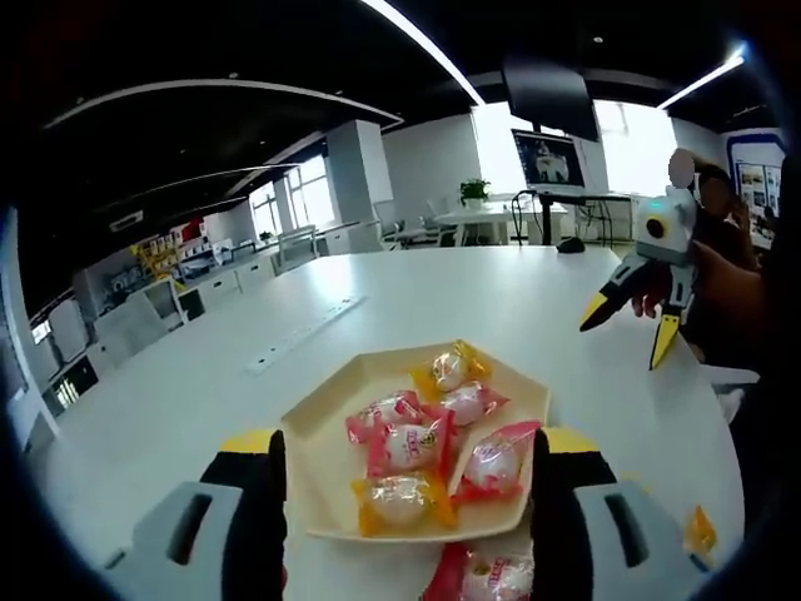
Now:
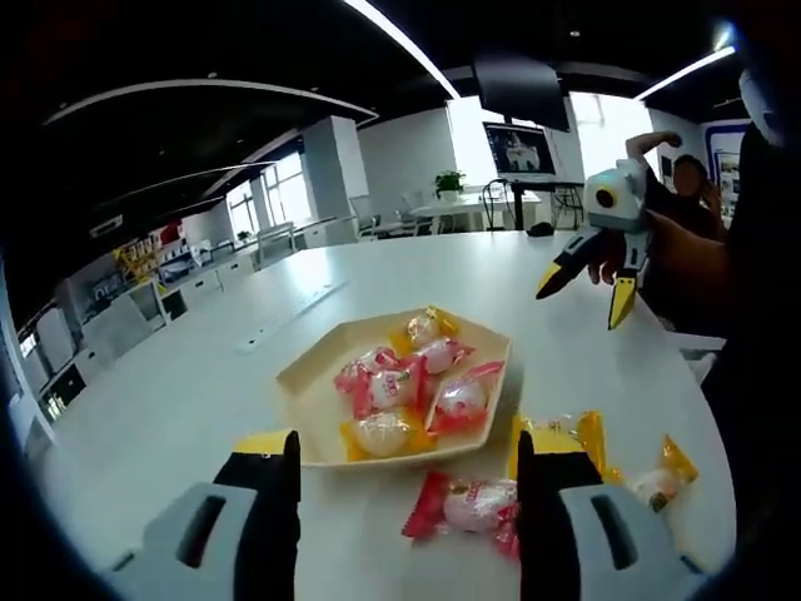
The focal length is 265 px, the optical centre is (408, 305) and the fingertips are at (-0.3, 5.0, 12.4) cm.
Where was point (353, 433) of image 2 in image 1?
[366, 496]
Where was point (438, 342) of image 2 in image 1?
[468, 390]
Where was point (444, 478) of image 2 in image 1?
[463, 548]
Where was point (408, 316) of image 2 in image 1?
[434, 352]
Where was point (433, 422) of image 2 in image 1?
[458, 489]
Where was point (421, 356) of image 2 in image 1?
[448, 408]
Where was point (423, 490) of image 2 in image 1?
[440, 566]
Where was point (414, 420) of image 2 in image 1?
[437, 486]
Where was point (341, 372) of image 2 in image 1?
[355, 416]
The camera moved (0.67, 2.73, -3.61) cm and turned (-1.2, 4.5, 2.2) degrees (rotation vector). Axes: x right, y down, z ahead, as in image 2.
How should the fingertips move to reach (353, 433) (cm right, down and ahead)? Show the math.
In image 1: (366, 496)
Lens distortion: too large to triangulate
Estimated depth ≈ 16.1 cm
Right of the camera ≈ -3.7 cm
Down from the camera ≈ 8.7 cm
Offset = (right, down, depth) − fingertips = (-3.7, 8.7, 16.1) − (-0.3, 5.0, 12.4) = (-3.4, 3.7, 3.7) cm
If I closed now, would that point be between the fingertips? no
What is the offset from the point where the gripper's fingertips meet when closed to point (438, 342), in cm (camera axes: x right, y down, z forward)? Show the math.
In image 1: (468, 390)
Lens distortion: too large to triangulate
Estimated depth ≈ 24.0 cm
Right of the camera = (x − centre x) × depth ÷ focal length = (438 − 408) × 24.0 ÷ 265 = 2.7 cm
Down from the camera = (y − centre y) × depth ÷ focal length = (342 − 305) × 24.0 ÷ 265 = 3.4 cm
Offset = (right, down, depth) − fingertips = (2.7, 3.4, 24.0) − (-0.3, 5.0, 12.4) = (3.0, -1.6, 11.6) cm
If I closed now, would that point be between the fingertips? no
